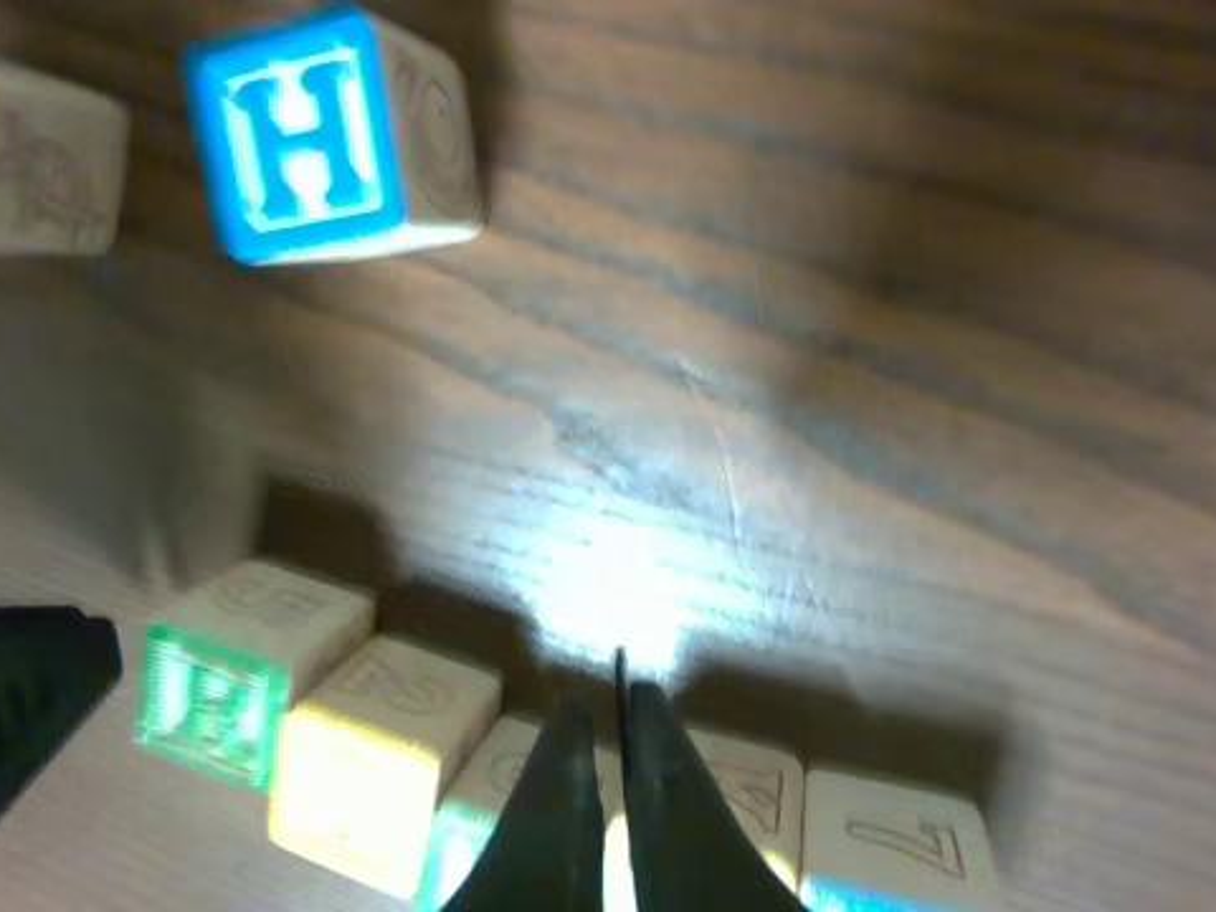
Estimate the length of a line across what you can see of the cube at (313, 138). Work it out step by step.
Real size: about 4.2 cm
Edges: (203, 159), (467, 110)
Size in pixels = sqrt((467 - 203)^2 + (159 - 110)^2) = 269 px
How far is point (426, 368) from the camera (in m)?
0.155
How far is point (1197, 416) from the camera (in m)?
0.122
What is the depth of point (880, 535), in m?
0.139
